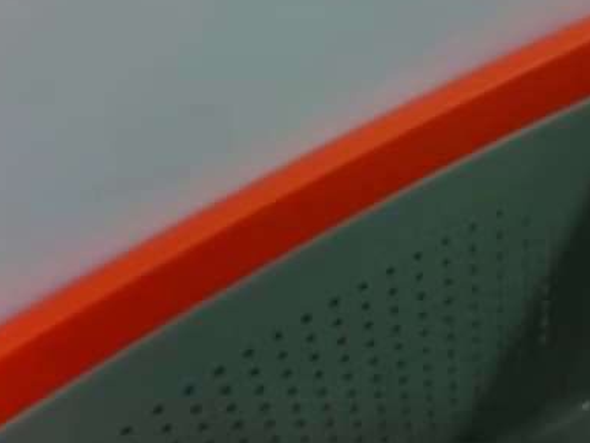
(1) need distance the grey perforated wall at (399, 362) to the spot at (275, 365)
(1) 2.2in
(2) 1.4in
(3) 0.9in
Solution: 1
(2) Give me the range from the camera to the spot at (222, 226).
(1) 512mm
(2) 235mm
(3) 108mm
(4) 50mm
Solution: 2
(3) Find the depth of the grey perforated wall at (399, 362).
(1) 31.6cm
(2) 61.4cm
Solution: 1
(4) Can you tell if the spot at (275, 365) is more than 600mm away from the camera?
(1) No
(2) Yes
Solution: 1
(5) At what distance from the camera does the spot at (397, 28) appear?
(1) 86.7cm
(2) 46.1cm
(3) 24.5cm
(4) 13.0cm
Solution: 3
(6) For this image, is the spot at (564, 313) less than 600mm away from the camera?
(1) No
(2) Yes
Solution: 2
